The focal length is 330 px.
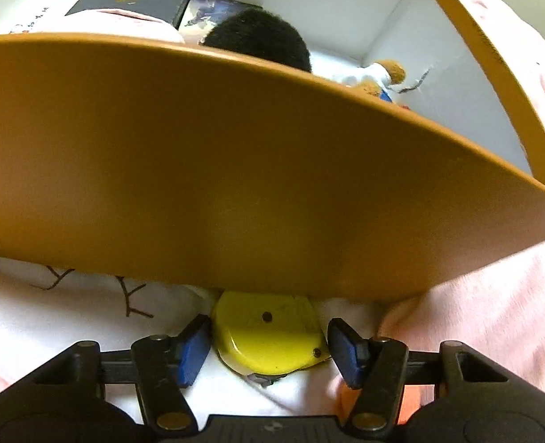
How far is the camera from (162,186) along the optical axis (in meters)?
0.073

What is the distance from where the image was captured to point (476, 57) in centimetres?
14.1

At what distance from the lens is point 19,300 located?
4.62 inches

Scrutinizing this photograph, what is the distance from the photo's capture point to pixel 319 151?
6.3 cm

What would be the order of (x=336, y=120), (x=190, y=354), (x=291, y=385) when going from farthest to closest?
1. (x=291, y=385)
2. (x=190, y=354)
3. (x=336, y=120)

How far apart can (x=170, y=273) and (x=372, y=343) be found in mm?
83

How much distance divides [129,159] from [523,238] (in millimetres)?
129

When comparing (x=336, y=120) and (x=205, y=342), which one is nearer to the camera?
(x=336, y=120)

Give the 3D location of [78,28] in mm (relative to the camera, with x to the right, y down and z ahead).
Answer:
(-94, -97, 122)

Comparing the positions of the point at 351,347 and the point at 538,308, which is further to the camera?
the point at 538,308

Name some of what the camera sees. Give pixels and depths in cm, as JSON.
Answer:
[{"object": "yellow tape measure", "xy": [267, 340], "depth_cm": 13.8}, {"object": "small plush", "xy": [377, 78], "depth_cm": 17.4}, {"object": "black fuzzy ball", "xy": [258, 38], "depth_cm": 9.3}, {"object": "orange-brown cardboard box", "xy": [227, 162], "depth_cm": 6.6}]

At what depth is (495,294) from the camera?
14.9cm

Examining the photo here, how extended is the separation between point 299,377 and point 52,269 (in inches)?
5.30

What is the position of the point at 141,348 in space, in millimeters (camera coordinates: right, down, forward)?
(-41, 39, 92)

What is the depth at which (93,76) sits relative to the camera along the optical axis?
0.043m

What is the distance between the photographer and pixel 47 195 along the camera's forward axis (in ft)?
0.242

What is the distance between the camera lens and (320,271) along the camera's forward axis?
0.127m

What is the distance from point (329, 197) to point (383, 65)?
146 mm
